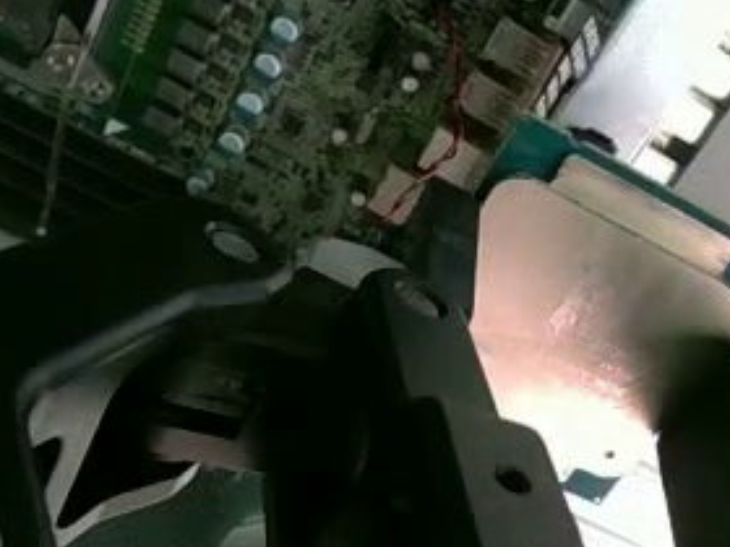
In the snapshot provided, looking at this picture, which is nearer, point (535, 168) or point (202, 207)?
point (202, 207)

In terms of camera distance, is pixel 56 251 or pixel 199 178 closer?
pixel 56 251

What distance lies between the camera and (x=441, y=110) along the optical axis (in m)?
0.323

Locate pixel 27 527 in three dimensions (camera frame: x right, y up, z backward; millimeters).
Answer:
(-22, -17, -70)

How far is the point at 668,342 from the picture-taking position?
145 mm

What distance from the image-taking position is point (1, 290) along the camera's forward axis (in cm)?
9.0

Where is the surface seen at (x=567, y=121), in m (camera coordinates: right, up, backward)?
(0.035, 0.026, -0.180)

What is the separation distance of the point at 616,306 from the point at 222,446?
2.51 inches

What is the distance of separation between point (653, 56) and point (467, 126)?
14.7 centimetres

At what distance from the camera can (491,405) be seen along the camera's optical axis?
0.098m

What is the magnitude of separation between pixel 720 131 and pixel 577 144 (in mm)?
228

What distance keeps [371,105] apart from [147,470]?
0.813 ft

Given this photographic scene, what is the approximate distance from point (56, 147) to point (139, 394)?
26.0 centimetres

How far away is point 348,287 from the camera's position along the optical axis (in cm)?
12.0

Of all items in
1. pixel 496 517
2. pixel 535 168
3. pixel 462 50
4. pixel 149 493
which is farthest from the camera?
pixel 462 50

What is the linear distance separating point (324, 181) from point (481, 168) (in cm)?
6.3

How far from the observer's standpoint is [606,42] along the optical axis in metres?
0.173

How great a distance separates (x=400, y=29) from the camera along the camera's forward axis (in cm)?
32.6

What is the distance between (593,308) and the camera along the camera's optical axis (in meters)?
0.144

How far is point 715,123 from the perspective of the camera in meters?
0.344

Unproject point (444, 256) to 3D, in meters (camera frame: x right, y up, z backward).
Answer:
(0.010, 0.002, -0.128)

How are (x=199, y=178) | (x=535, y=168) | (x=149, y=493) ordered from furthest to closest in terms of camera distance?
1. (x=199, y=178)
2. (x=535, y=168)
3. (x=149, y=493)

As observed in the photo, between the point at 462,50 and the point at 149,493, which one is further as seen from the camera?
the point at 462,50
